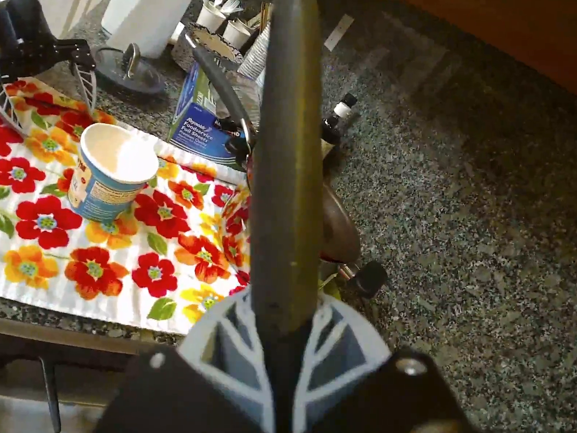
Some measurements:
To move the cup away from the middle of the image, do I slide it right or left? Left.
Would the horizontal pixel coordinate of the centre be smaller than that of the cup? No.
